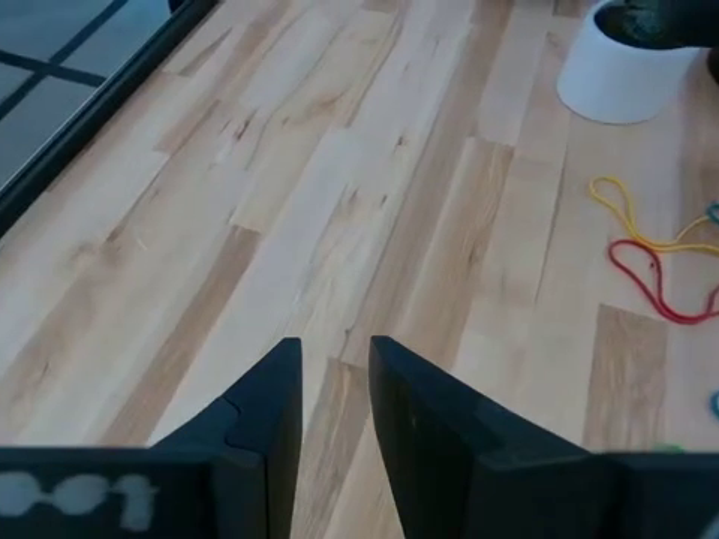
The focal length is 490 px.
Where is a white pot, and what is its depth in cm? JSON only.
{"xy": [619, 80], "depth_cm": 42.8}
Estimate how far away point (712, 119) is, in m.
0.457
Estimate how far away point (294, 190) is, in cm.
44.4
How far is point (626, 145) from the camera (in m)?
0.445
